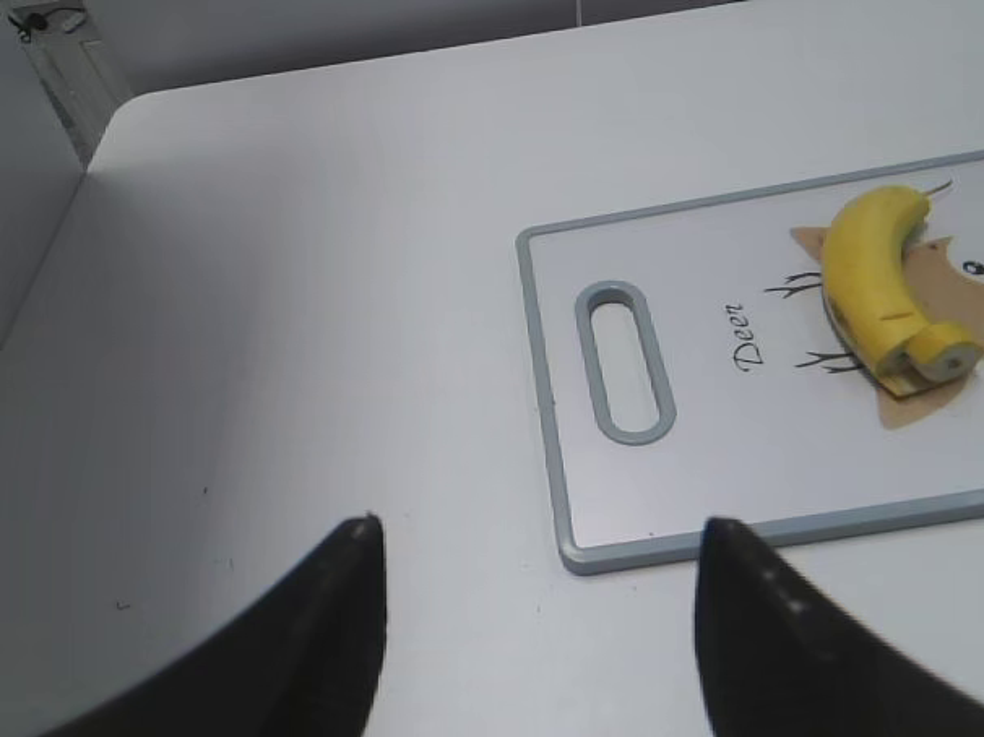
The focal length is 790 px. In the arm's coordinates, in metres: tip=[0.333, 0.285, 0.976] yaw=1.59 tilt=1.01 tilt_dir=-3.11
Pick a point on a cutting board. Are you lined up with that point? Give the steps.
Cutting board: pixel (715, 471)
Going straight down, the gripper lands: below the picture
Offset right in the picture ≈ 0.081 m
Offset up in the picture ≈ 0.139 m
Picture right, in the arm's axes = (cos(yaw), sin(yaw)) = (cos(1.59), sin(1.59)) = (-0.019, 1.000)
Picture up, in the arm's axes = (-sin(yaw), cos(yaw)) = (-1.000, -0.019)
Move = offset right × picture right + offset up × picture up = 0.081 × (-0.019, 1.000) + 0.139 × (-1.000, -0.019) = (-0.141, 0.078) m
New position = tip + move = (0.333, 0.285) + (-0.141, 0.078) = (0.192, 0.363) m
Length of the move = √((-0.141)² + 0.078²) = 0.161 m
Lined up (within 0.02 m)? 0.161 ≥ 0.02, so no
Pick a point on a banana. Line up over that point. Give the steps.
Banana: pixel (877, 276)
Going straight down, the gripper lands: below the picture
Offset right in the picture ≈ 0.166 m
Offset up in the picture ≈ 0.230 m
Picture right, in the arm's axes = (cos(yaw), sin(yaw)) = (cos(1.59), sin(1.59)) = (-0.019, 1.000)
Picture up, in the arm's axes = (-sin(yaw), cos(yaw)) = (-1.000, -0.019)
Move = offset right × picture right + offset up × picture up = 0.166 × (-0.019, 1.000) + 0.230 × (-1.000, -0.019) = (-0.233, 0.162) m
New position = tip + move = (0.333, 0.285) + (-0.233, 0.162) = (0.100, 0.447) m
Length of the move = √((-0.233)² + 0.162²) = 0.284 m
Lined up to begin with (within 0.02 m)? 0.284 ≥ 0.02, so no
